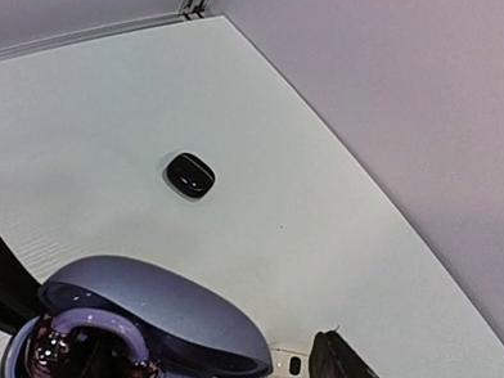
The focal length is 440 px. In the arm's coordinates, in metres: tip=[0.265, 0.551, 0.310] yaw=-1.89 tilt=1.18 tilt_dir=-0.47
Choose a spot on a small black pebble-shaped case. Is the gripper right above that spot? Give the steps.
Small black pebble-shaped case: at (189, 174)
Where the gripper would land: (211, 355)
Error right in the picture: about 0.085 m (measured parallel to the ground, though from here the point appears left of the landing spot)
Error up in the picture: about 0.269 m
Picture right, in the arm's axes = (cos(yaw), sin(yaw)) = (cos(-1.89), sin(-1.89)) = (-0.314, -0.949)
Picture up, in the arm's axes = (-sin(yaw), cos(yaw)) = (0.949, -0.314)
Move = error right * picture right + error up * picture up = 0.085 * (-0.314, -0.949) + 0.269 * (0.949, -0.314) = (0.229, -0.165) m
Goal = tip + move = (0.265, 0.551) + (0.229, -0.165) = (0.494, 0.386) m
Distance to move = sqrt(0.229^2 + (-0.165)^2) = 0.282 m
Lined up (within 0.02 m)? 0.282 >= 0.02, so no
